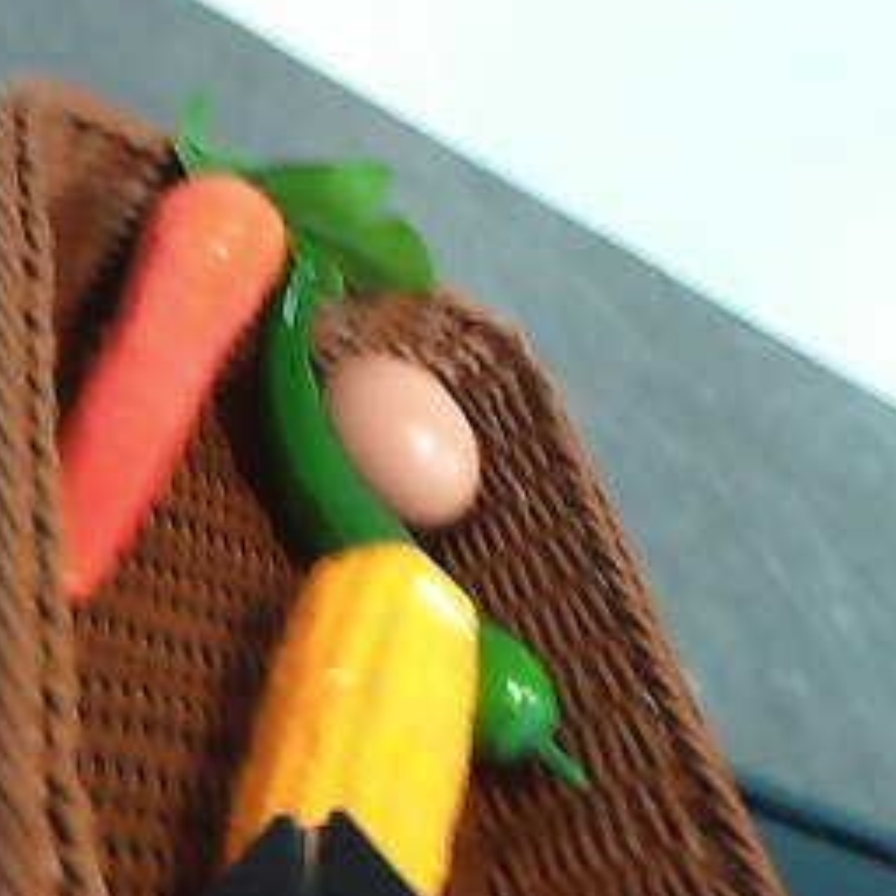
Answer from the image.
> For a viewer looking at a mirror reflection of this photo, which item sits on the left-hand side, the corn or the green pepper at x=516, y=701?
the green pepper
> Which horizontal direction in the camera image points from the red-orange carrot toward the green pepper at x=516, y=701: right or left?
right
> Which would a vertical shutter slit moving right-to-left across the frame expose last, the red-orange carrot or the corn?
the red-orange carrot
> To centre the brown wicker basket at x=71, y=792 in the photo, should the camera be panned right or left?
left
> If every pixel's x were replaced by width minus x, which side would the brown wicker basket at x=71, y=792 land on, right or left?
right
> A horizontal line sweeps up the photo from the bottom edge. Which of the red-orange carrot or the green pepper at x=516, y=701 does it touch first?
the green pepper
